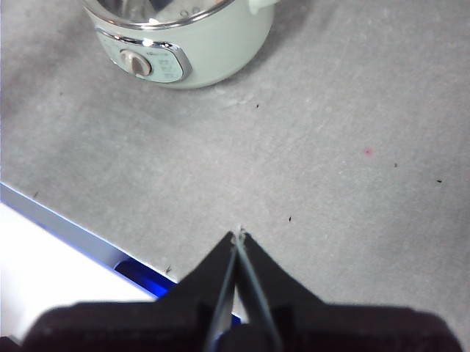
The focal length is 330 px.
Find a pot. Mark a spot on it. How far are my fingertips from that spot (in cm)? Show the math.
Where the fingertips would meet: at (240, 238), depth: about 13.4 cm
Pot: at (198, 50), depth: about 38.8 cm
Ahead = object depth - fingertip depth = 38.8 - 13.4 = 25.4 cm
Right of the fingertips: about -4.9 cm
Down from the fingertips: about -17.1 cm
Total distance = sqrt(ahead^2 + right^2 + down^2) = sqrt(25.4^2 + (-4.9)^2 + (-17.1)^2) = 31.0 cm
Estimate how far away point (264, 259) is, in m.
0.10
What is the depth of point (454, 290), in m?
0.36
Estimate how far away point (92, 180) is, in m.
0.45
